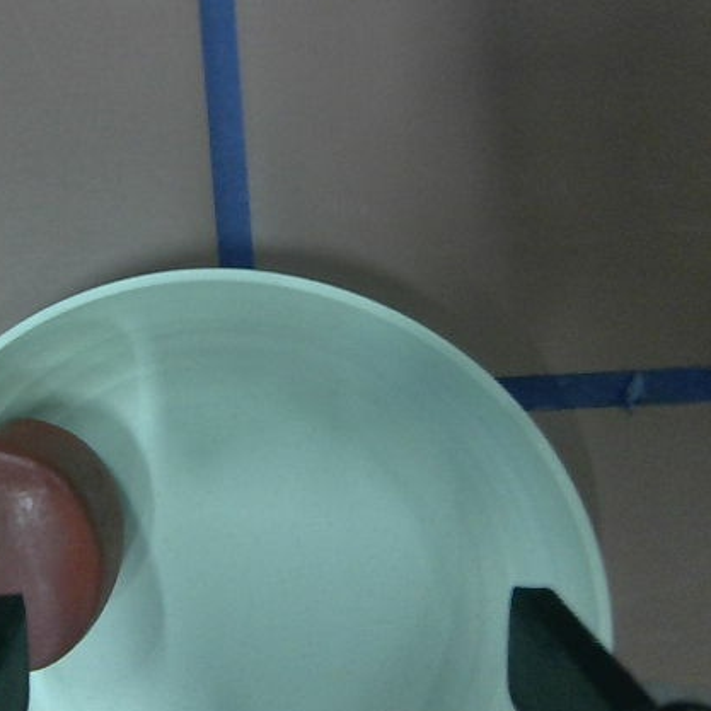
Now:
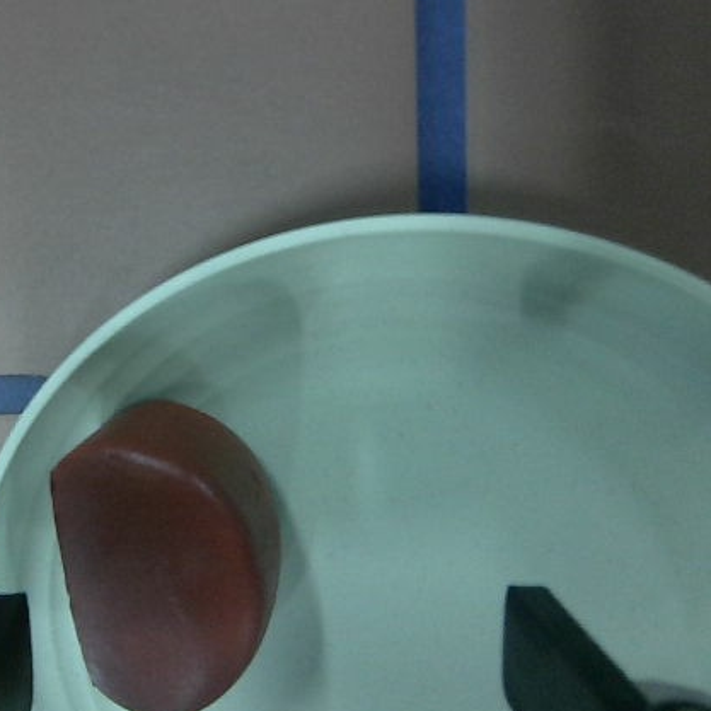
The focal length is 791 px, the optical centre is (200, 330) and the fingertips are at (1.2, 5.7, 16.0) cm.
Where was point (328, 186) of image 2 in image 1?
[150, 248]
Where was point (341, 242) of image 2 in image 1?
[153, 289]
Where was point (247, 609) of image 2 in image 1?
[92, 572]
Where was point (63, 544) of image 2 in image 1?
out of view
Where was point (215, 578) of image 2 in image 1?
[66, 550]
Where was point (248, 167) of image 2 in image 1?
[89, 235]
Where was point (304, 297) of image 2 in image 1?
[134, 332]
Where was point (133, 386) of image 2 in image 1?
[4, 407]
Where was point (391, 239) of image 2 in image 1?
[195, 287]
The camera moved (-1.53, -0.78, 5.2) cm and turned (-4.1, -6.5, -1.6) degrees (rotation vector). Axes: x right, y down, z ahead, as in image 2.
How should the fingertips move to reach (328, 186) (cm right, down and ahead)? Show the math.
Same point in image 1: (150, 248)
Lens distortion: small
Without the rotation = (150, 248) rotated by (4.1, 6.5, 1.6) degrees = (243, 190)
Shift in x = 243 - 328 = -85 px
Pixels from centre = 243 - 200 = 43 px
Depth = (focal length * move right - pixels from centre * move ahead) / shift = (791 * (-1.53) - 43 * 5.2) / (-85) = (-1210.23 - 223.6) / (-85) = -1433.83 / (-85) = 16.9 cm
Right of the camera = (x - centre x) * depth / focal length = (328 - 200) * 16.9 / 791 = 2.7 cm
Down from the camera = (y - centre y) * depth / focal length = (186 - 330) * 16.9 / 791 = -3.1 cm
From the fingertips = (right, down, depth) - fingertips = (2.7, -3.1, 16.9) - (1.2, 5.7, 16.0) = (1.5, -8.8, 0.9) cm
If I closed now, would that point be between the fingertips? no
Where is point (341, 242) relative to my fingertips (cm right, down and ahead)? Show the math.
Same point in image 1: (153, 289)
Lens distortion: small
Without the rotation = (153, 289) rotated by (4.1, 6.5, 1.6) degrees = (245, 232)
Shift in x = 245 - 341 = -96 px
Pixels from centre = 245 - 200 = 45 px
Depth = (focal length * move right - pixels from centre * move ahead) / shift = (791 * (-1.53) - 45 * 5.2) / (-96) = (-1210.23 - 234) / (-96) = -1444.23 / (-96) = 15.0 cm
Right of the camera = (x - centre x) * depth / focal length = (341 - 200) * 15.0 / 791 = 2.7 cm
Down from the camera = (y - centre y) * depth / focal length = (242 - 330) * 15.0 / 791 = -1.7 cm
From the fingertips = (right, down, depth) - fingertips = (2.7, -1.7, 15.0) - (1.2, 5.7, 16.0) = (1.5, -7.4, -1.0) cm
If I closed now, would that point be between the fingertips? no
